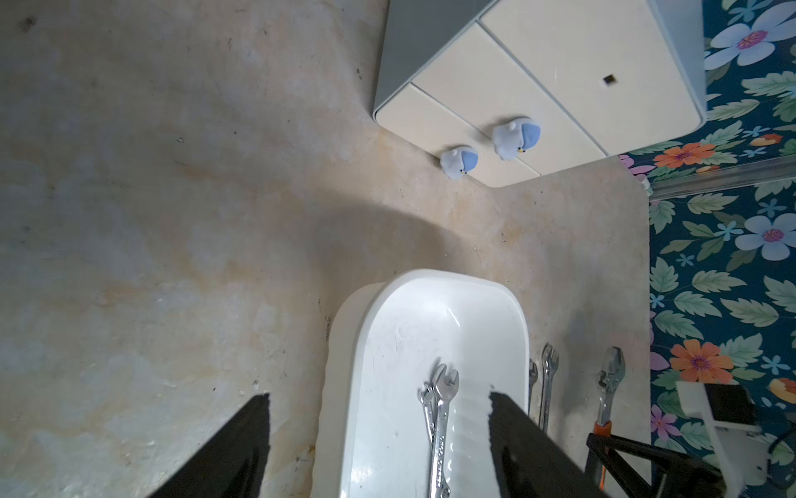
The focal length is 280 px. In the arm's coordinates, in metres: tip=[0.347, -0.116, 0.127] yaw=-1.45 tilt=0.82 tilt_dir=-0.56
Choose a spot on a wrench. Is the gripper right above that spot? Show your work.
Wrench: at (446, 388)
Where the gripper would land: (291, 351)
Offset right in the image ≈ 0.134 m
Offset up in the image ≈ -0.042 m
Image right, in the arm's axes = (cos(yaw), sin(yaw)) = (cos(-1.45), sin(-1.45)) = (0.121, -0.993)
Image up, in the arm's axes = (-sin(yaw), cos(yaw)) = (0.993, 0.121)
Move = offset right * image right + offset up * image up = 0.134 * (0.121, -0.993) + (-0.042) * (0.993, 0.121) = (-0.025, -0.138) m
Target = tip + move = (0.347, -0.116) + (-0.025, -0.138) = (0.322, -0.254) m
Length of the move = sqrt((-0.025)^2 + (-0.138)^2) = 0.140 m
Lined up (within 0.02 m)? 0.140 >= 0.02, so no
